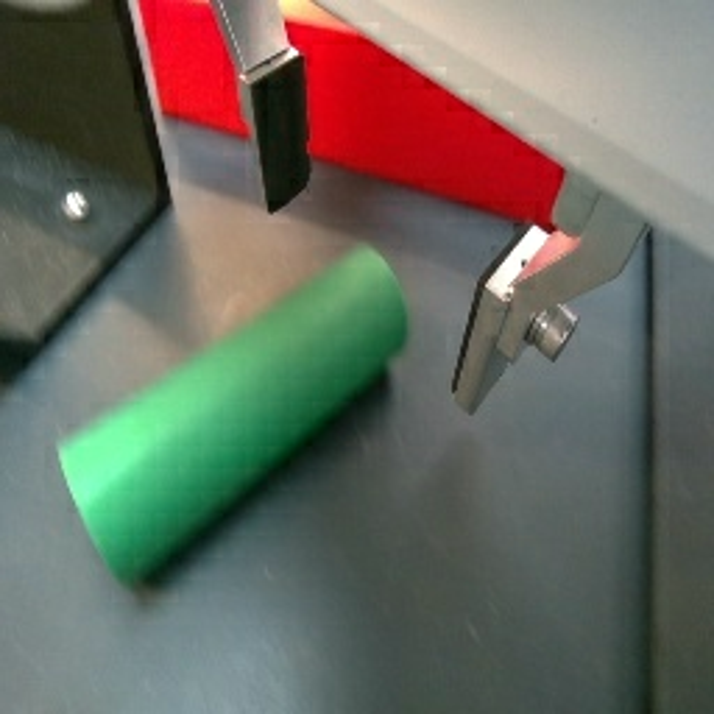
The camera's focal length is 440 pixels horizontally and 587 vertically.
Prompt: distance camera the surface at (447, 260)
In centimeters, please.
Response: Approximately 19.3 cm.

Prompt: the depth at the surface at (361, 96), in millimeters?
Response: 199 mm from the camera.

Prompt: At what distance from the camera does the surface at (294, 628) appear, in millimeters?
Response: Maybe 117 mm.

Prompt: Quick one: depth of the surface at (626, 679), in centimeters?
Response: Somewhere near 11.6 cm.

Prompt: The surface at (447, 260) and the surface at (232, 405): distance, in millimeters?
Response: The distance is about 115 mm.

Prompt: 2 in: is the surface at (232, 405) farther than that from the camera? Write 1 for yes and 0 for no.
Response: 1

